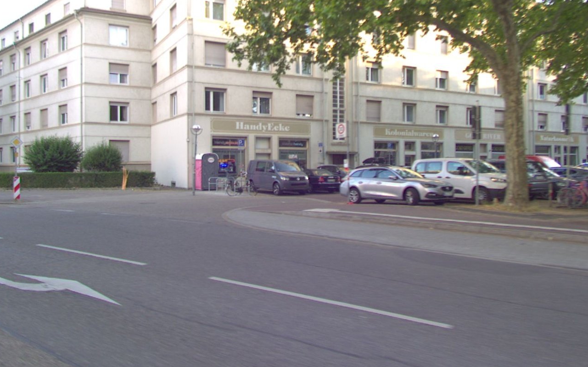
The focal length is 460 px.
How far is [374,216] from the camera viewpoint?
44.0ft

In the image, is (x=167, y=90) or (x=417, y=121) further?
(x=417, y=121)

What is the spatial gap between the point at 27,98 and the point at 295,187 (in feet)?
103

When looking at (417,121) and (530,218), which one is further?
(417,121)

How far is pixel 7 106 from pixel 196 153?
27245 millimetres

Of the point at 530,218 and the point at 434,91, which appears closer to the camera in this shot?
the point at 530,218

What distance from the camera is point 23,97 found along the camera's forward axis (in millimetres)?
40573

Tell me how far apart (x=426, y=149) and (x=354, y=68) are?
12.2 m

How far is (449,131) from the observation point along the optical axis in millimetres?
41652

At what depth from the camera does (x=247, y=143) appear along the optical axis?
3104cm

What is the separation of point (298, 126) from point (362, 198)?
1548 cm

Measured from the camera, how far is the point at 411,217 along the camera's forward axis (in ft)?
43.1

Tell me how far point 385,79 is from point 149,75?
62.9 feet

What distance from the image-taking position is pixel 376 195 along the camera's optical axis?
59.1 feet

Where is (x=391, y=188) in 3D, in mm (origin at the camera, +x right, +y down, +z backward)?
(3552, 162, -17491)

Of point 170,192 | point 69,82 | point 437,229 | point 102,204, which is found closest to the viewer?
point 437,229

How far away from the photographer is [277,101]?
32288mm

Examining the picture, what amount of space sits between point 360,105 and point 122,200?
21.0 meters

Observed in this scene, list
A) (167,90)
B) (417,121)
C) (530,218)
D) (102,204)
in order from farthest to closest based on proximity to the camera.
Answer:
(417,121)
(167,90)
(102,204)
(530,218)

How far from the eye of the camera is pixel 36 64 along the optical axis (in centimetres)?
3860

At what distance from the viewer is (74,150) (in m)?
30.1

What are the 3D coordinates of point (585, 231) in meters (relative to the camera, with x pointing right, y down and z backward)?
(6.32, 0.99, -10.98)

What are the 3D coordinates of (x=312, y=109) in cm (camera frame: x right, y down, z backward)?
(133, -536, -3405)
